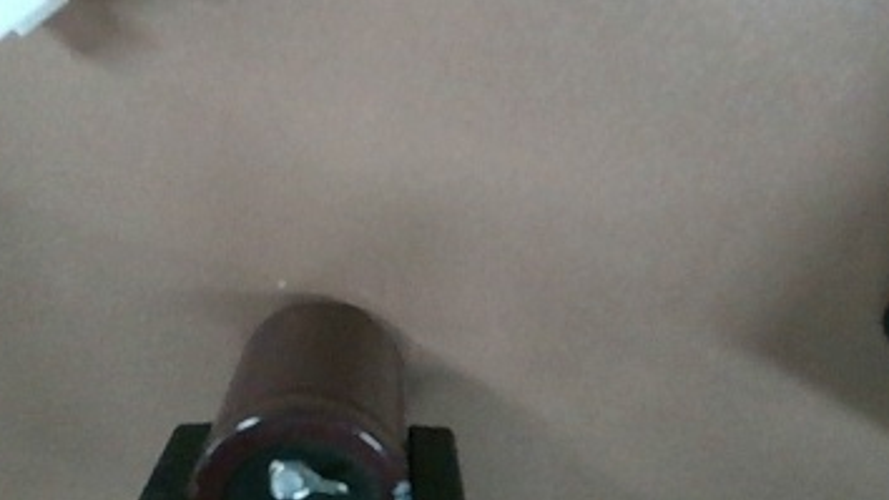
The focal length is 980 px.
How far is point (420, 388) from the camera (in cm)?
17.2
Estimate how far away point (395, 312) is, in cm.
17.0
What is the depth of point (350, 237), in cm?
16.8
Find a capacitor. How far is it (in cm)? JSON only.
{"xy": [300, 481], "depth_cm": 12.9}
